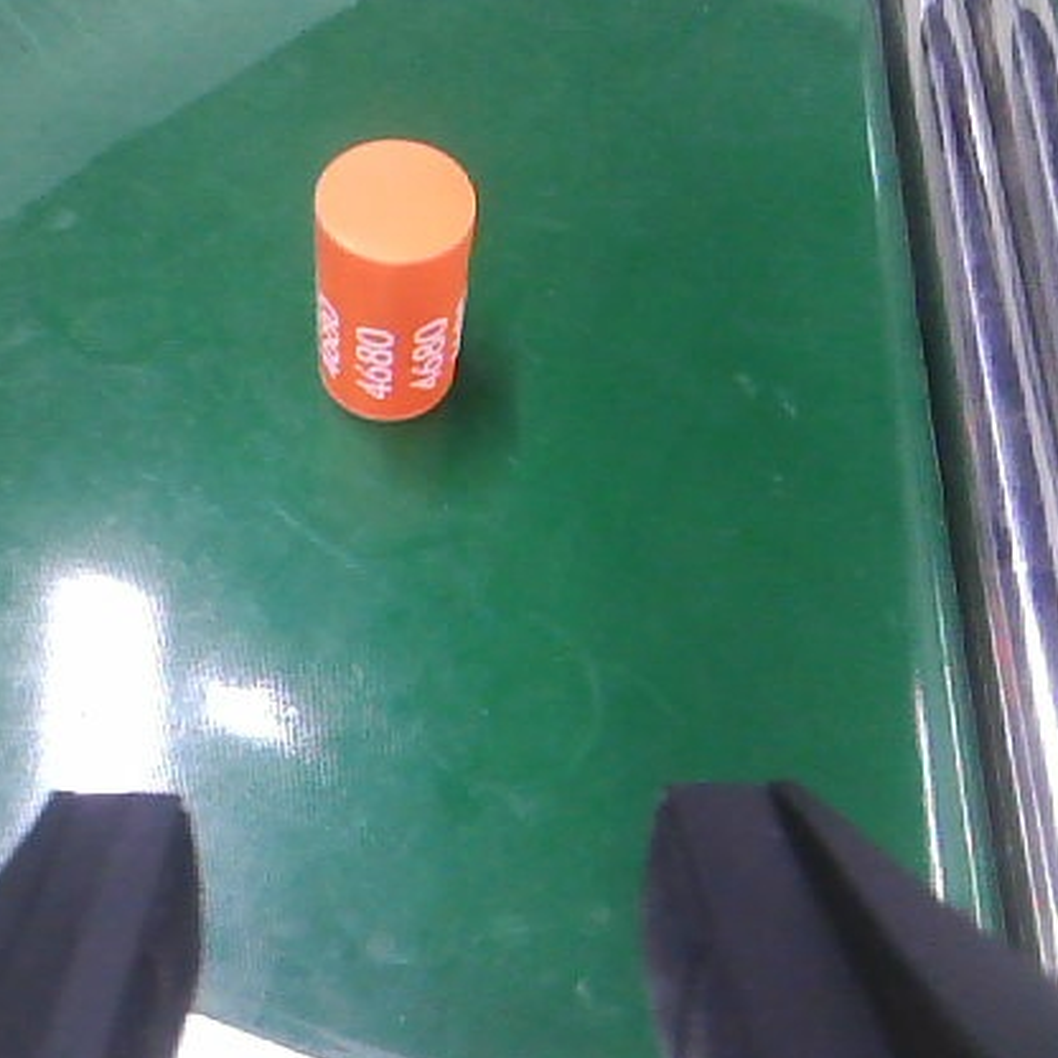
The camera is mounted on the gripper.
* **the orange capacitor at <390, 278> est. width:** 4.3 cm
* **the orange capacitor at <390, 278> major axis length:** 8.7 cm
